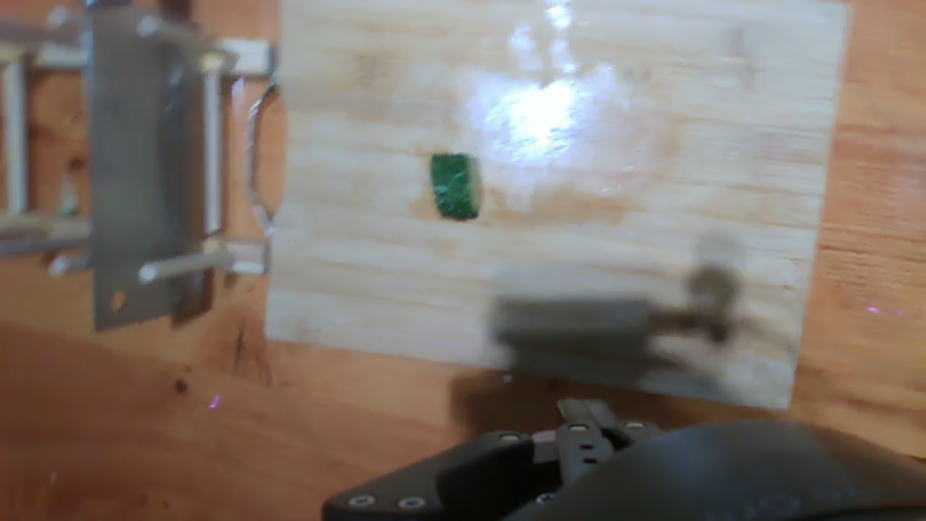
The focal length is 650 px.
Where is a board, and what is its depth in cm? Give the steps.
Position in the image: (638, 110)
Edge pixels: (288, 141), (821, 207)
Size in the image = √((821 − 288)² + (207 − 141)²) = 537 px
Actual size ≈ 32.5 cm
Distance = focal length × actual size ÷ size in the image = 650 × 32.5 ÷ 537 = 39.3 cm
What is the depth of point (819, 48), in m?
0.37
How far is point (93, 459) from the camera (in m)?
0.47
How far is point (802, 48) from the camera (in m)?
0.38
